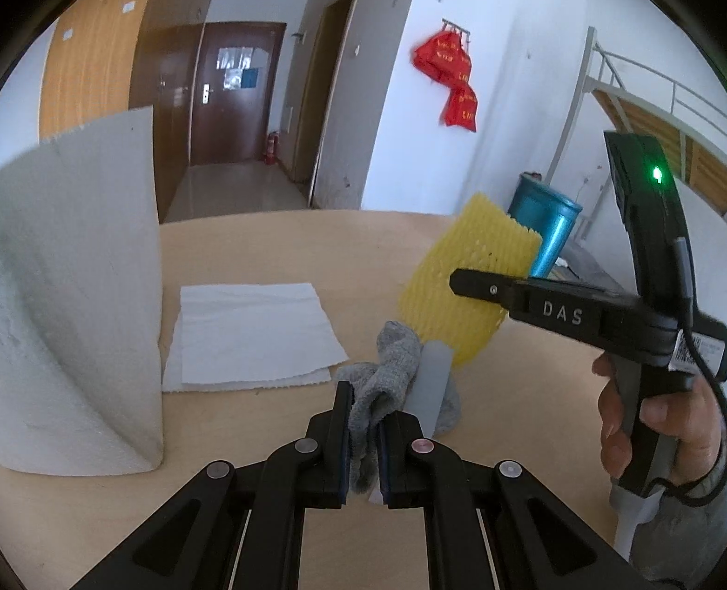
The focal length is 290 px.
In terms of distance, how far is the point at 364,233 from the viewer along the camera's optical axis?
14.71 inches

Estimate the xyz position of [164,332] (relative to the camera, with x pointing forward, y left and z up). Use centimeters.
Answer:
(18.3, 15.4, -2.6)

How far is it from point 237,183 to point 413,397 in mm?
3065

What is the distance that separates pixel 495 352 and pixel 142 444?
275 mm

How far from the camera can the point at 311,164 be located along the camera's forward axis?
263.1 cm

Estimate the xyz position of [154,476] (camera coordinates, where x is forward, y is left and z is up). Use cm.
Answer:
(10.2, 11.6, -9.7)

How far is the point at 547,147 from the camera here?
1822 mm

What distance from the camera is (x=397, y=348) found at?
128mm

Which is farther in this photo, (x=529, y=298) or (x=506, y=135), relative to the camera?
(x=506, y=135)

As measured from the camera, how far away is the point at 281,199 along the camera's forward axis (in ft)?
7.848

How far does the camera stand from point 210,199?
2.206 m

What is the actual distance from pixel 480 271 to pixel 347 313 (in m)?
0.119

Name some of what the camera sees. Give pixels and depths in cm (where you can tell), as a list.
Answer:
- grey sock (387, 365)
- desk (266, 234): 32.6 cm
- pale strip (429, 378): 14.7 cm

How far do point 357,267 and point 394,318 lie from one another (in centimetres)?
8.1

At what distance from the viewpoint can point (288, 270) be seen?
0.275 metres

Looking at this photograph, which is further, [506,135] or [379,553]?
[506,135]

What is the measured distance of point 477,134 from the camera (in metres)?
1.540

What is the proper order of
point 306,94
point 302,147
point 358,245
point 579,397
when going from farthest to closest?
point 302,147
point 306,94
point 358,245
point 579,397
